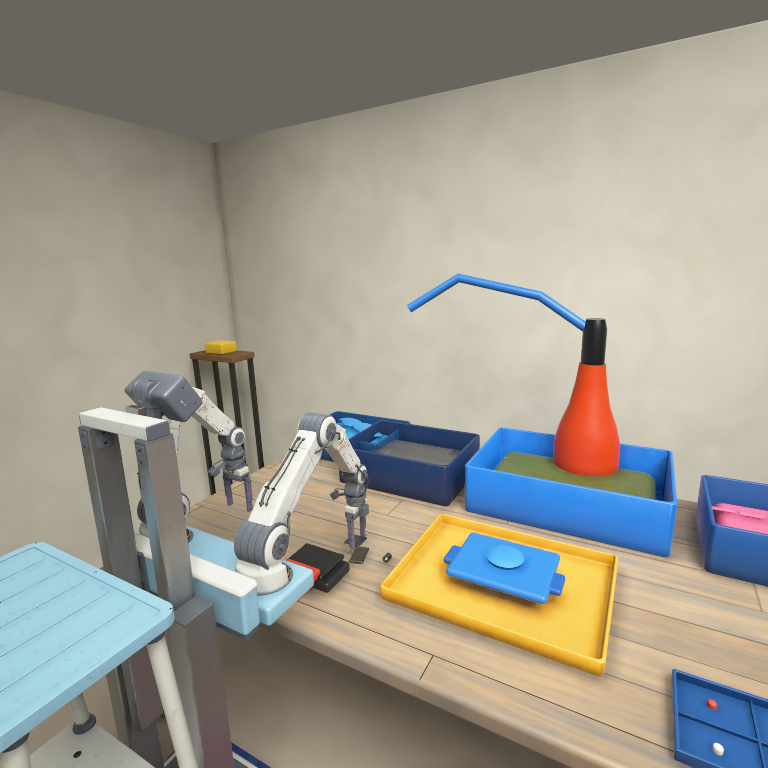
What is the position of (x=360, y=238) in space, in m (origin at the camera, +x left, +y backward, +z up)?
(0.142, -2.845, 0.880)

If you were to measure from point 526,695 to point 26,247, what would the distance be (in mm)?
2814

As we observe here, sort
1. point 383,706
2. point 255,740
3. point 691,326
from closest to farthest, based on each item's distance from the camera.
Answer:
point 255,740 < point 383,706 < point 691,326

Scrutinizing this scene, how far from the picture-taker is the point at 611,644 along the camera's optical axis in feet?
4.02

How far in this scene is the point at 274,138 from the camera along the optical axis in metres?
2.98

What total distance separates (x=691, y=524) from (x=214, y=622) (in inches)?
66.22

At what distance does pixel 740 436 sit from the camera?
213.3 centimetres

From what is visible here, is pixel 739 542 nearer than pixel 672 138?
Yes

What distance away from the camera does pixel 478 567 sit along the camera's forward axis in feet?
4.72

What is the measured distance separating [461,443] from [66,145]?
8.349 feet

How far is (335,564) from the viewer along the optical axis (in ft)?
4.95

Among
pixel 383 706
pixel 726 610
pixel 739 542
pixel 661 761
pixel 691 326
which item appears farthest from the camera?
pixel 691 326

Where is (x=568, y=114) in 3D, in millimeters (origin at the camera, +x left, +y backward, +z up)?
(-851, -2169, 1244)

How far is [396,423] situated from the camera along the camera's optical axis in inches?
96.33

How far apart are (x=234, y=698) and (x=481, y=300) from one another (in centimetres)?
220.7

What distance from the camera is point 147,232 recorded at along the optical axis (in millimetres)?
2875

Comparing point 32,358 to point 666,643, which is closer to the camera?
point 666,643

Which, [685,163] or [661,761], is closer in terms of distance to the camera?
[661,761]

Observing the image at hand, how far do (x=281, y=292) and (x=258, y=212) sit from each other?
1.806 feet

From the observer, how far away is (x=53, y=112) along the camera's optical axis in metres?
2.38

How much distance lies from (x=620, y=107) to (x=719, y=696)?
2.19 meters

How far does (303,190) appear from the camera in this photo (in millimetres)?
2963

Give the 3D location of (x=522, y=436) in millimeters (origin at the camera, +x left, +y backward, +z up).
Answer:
(-652, -2214, -247)
